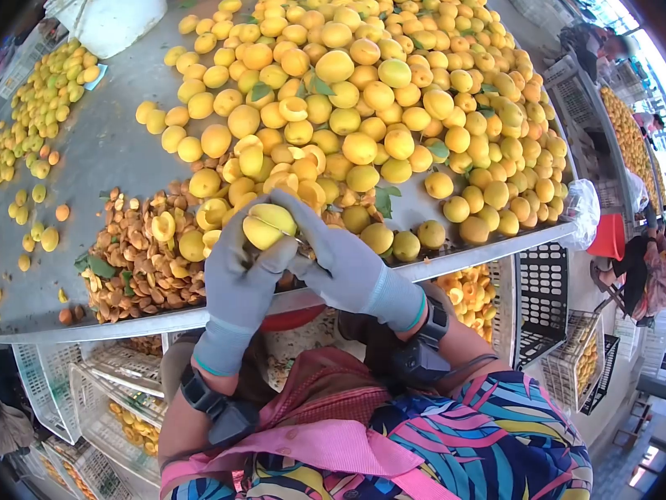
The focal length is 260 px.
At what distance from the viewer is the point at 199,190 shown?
33.0 centimetres

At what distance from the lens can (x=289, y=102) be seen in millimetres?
321

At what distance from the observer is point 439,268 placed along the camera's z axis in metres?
0.345

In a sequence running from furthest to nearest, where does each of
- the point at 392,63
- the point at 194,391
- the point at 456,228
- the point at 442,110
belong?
1. the point at 456,228
2. the point at 442,110
3. the point at 392,63
4. the point at 194,391

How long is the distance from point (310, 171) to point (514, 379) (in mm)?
379

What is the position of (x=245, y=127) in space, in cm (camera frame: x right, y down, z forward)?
(-12.8, -18.0, 33.0)

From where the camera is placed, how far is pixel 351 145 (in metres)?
0.337

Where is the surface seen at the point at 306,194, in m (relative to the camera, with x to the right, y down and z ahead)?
(-0.035, -0.074, 0.339)

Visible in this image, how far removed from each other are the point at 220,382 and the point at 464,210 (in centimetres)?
41.3

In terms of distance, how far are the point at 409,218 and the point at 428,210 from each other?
0.036m

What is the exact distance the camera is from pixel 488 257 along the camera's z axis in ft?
1.187

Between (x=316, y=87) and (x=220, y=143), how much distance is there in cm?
16.3

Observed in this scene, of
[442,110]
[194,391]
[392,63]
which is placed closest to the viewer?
[194,391]

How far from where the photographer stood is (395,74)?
11.75 inches

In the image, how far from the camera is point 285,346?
75.4cm

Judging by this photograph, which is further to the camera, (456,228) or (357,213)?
(456,228)

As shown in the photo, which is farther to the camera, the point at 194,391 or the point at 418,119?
the point at 418,119

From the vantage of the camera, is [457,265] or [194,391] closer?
[194,391]

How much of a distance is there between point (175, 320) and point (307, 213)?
236mm

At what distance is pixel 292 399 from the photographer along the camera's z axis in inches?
13.87

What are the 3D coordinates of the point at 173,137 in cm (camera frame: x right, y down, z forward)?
(-24.6, -17.6, 31.1)

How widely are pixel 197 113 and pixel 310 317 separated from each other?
1.523 feet

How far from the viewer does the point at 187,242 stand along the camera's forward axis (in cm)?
31.8
